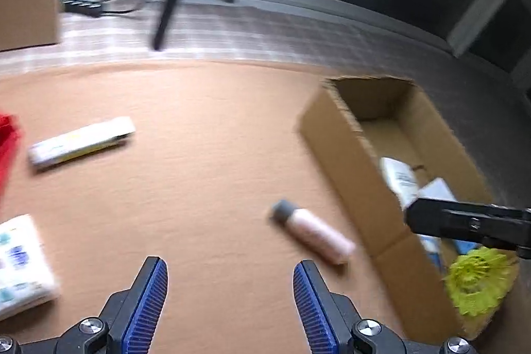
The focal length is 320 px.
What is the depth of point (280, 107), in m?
0.318
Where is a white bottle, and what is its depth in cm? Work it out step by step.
Pixel: (315, 233)
Edges: (275, 204), (349, 258)
Apparent size = √((349 - 275)² + (258 - 204)²) = 92 px
True size ≈ 7.1 cm
Distance = focal length · true size / apparent size = 320 · 7.1 / 92 = 24.7 cm
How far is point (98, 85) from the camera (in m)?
0.269
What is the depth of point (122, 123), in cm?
24.1
